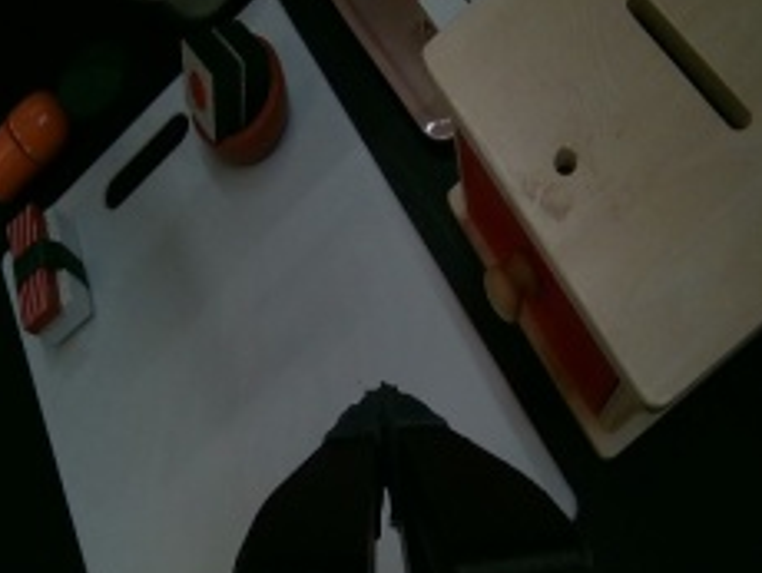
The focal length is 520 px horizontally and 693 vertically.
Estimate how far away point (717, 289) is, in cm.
16.5
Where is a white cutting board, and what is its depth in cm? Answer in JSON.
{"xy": [236, 316], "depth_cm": 33.6}
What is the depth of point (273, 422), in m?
0.312
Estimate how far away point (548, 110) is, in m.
0.192
